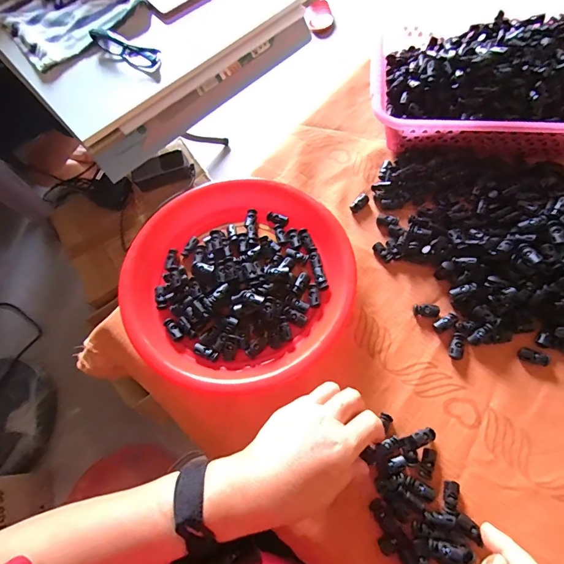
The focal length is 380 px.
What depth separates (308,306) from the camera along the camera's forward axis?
16.65 inches

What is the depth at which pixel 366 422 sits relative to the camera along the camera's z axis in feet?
1.07

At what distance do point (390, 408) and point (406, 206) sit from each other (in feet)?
0.82

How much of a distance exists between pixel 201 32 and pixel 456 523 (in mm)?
798

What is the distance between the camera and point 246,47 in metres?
0.64

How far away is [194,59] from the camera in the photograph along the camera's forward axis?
687 mm

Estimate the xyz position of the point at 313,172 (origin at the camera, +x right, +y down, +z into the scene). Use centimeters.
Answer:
(4.3, -15.1, 52.3)

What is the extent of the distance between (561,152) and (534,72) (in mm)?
106

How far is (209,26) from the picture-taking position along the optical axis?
67.7cm

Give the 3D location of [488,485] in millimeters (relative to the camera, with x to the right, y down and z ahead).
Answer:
(194, 191, 357)

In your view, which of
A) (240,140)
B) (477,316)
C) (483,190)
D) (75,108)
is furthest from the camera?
(240,140)

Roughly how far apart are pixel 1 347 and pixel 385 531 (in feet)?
3.69

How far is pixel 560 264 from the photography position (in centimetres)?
39.5

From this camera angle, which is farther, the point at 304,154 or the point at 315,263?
the point at 304,154

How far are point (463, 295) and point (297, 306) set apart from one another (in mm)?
183

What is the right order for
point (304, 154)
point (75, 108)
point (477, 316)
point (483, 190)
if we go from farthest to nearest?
1. point (75, 108)
2. point (304, 154)
3. point (483, 190)
4. point (477, 316)

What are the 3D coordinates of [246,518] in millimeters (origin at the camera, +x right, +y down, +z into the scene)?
(-27, 178, 286)

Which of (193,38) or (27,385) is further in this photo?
(27,385)

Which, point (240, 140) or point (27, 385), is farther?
point (240, 140)

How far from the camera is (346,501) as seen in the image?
362 mm

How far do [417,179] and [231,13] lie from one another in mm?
487

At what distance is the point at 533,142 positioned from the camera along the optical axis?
0.47 m

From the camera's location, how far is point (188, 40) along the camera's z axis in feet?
2.20
